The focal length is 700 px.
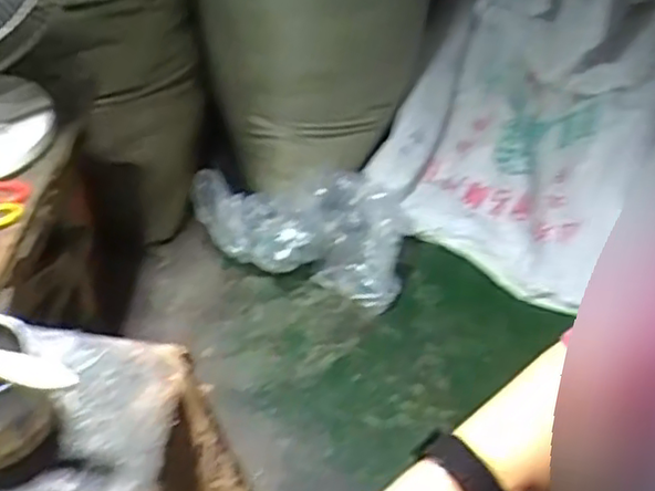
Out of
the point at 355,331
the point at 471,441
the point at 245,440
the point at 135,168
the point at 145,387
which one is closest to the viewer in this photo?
the point at 471,441

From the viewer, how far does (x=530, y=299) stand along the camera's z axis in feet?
4.71

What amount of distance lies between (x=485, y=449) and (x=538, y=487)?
0.03 metres

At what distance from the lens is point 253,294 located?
1.45 metres

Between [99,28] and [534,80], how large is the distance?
97.9 centimetres

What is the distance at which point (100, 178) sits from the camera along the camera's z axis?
58.94 inches

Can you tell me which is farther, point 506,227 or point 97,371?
point 506,227

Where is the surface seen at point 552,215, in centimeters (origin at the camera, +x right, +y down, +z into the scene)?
(47.9, -6.5, 150.9)

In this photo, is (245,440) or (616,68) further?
(616,68)

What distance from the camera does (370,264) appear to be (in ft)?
4.83

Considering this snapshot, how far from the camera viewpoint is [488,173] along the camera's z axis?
1.62 m

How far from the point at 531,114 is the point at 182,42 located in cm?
84.0

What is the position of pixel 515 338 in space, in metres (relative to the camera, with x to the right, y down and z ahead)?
(0.371, 0.185, 1.409)

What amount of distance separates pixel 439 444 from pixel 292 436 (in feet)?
2.69

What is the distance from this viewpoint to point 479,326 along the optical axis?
1424 millimetres

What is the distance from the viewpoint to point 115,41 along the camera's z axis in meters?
1.34

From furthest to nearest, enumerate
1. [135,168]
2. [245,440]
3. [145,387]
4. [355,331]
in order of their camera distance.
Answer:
[135,168] → [355,331] → [245,440] → [145,387]

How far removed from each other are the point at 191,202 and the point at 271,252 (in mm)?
209

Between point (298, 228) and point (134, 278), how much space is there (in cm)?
38.7

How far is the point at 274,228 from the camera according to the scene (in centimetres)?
146.9

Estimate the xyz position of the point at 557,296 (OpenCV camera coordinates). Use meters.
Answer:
(0.456, 0.102, 1.412)

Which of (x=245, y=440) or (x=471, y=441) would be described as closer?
(x=471, y=441)

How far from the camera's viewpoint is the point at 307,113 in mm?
1635
